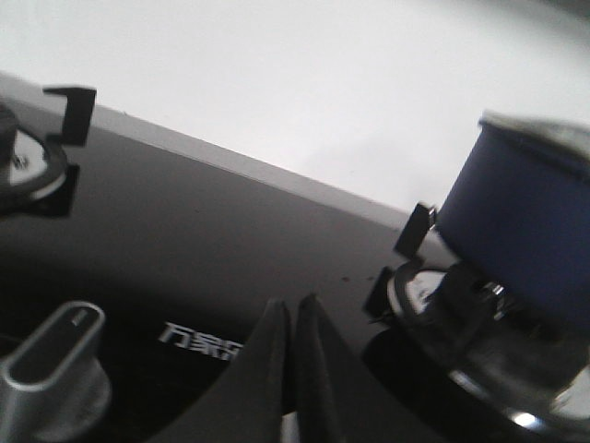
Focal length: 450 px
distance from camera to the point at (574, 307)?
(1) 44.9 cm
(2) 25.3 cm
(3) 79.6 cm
2
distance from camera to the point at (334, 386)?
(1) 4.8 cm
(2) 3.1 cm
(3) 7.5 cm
3
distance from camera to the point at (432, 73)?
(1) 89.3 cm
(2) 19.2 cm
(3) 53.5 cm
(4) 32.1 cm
3
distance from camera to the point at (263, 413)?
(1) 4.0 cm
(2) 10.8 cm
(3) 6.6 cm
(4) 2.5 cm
3
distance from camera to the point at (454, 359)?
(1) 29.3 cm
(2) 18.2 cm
1
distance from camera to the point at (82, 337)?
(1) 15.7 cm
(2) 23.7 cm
1
